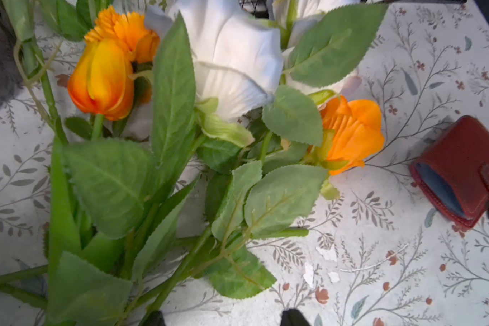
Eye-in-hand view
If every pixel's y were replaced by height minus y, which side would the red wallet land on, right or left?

Right

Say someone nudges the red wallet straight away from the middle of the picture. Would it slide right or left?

Right

